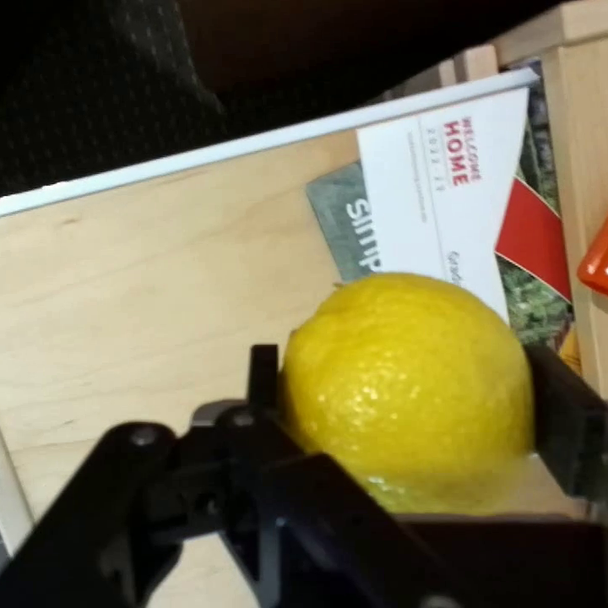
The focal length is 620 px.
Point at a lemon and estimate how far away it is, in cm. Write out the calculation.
Location: (408, 391)
Edges: (316, 312), (517, 470)
Apparent size = √((517 - 316)² + (470 - 312)²) = 256 px
Actual size ≈ 6.0 cm
Depth = focal length × actual size / apparent size = 620 × 6.0 / 256 = 14.5 cm
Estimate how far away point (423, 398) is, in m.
0.14
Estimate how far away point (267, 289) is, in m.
0.35
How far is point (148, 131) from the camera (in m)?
0.99
